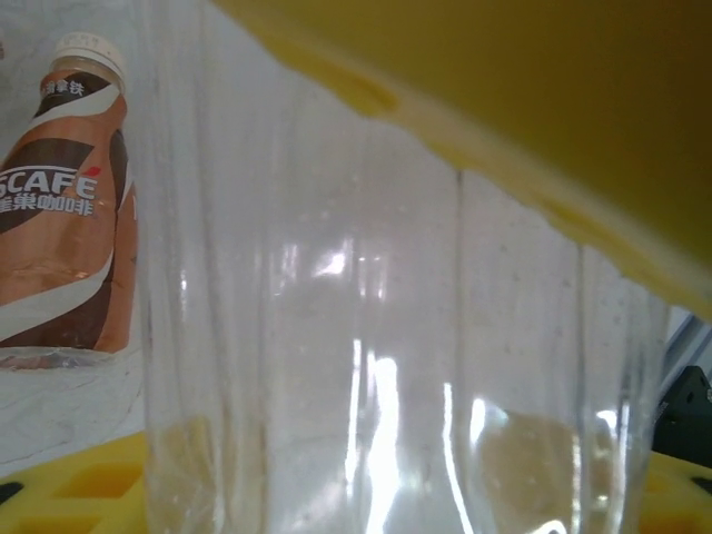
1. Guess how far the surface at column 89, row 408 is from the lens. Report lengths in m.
0.208 meters
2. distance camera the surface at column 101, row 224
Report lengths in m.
0.180 meters
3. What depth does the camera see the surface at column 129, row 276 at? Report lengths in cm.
19.1 centimeters
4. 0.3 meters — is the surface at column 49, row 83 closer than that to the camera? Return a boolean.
True
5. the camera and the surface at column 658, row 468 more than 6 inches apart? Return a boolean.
False
